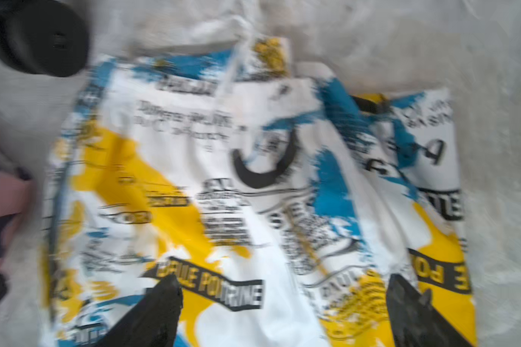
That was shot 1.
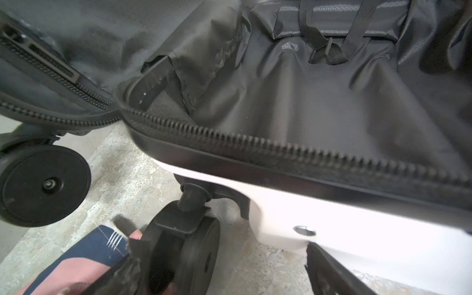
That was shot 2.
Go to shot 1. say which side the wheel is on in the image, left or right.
left
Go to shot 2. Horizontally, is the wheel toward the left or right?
left
